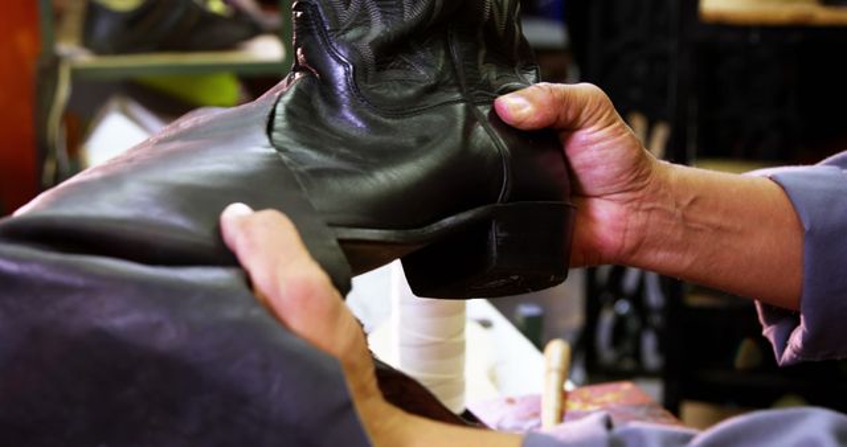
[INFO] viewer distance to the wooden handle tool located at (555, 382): 1.520 m
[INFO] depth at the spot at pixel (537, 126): 1.218 m
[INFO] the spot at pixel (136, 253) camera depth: 0.973 m
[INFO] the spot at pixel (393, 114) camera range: 1.159 m
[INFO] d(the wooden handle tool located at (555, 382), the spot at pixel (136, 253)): 0.638 m
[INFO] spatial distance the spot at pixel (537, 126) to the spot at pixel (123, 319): 0.404 m
